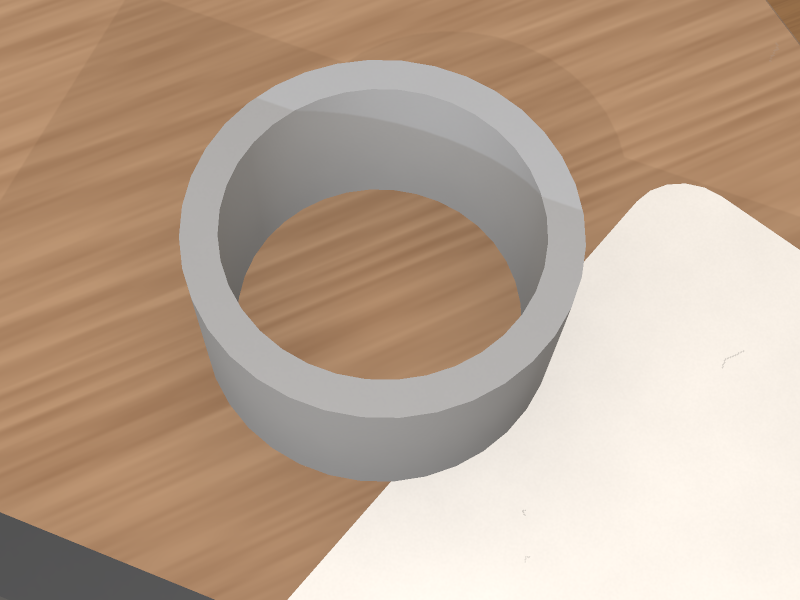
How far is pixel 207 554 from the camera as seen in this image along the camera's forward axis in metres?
0.282

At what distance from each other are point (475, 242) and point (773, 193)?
0.087 meters

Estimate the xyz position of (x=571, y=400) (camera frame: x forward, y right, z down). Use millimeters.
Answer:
(302, 45, 26)

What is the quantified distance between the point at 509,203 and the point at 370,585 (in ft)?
0.332

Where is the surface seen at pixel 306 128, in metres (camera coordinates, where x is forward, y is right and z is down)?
(0.289, -0.023, -0.043)

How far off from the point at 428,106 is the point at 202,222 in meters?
0.064

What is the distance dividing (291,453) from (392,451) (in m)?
0.032

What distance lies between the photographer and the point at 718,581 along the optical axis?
0.929ft

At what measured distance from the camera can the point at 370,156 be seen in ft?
1.020

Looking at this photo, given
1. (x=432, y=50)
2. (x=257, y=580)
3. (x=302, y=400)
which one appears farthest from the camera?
(x=432, y=50)

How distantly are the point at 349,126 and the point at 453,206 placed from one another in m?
0.043

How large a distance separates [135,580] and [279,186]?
0.659 ft

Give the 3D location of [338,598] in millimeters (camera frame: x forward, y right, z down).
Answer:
(278, -15, 72)

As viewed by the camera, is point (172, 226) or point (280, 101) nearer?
point (280, 101)

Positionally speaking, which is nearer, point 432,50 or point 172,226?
point 172,226

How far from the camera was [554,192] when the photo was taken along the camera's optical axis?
27.3cm

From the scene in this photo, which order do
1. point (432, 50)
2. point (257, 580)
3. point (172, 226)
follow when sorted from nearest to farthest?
point (257, 580), point (172, 226), point (432, 50)

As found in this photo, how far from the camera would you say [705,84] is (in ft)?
1.137

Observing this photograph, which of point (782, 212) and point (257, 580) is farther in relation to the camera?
point (782, 212)

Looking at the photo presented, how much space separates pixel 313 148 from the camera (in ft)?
0.981

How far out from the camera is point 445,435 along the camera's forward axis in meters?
0.266

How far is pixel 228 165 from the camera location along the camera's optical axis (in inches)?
10.74

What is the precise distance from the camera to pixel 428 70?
0.286m
